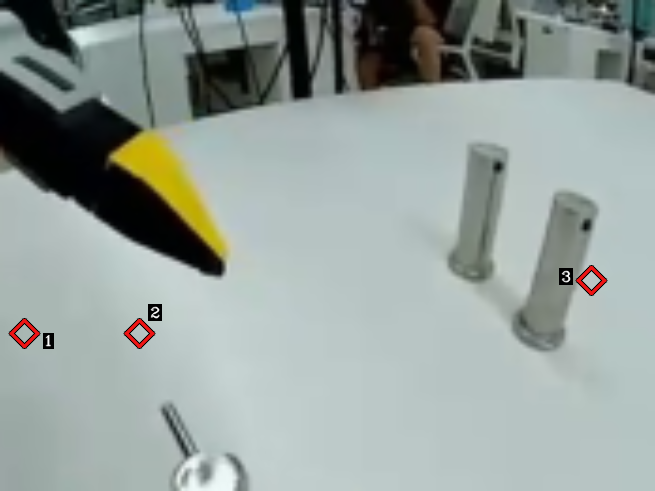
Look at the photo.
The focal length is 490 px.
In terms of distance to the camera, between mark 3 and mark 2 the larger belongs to mark 3.
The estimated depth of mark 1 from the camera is 196 millimeters.
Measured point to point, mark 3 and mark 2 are 237 millimeters apart.
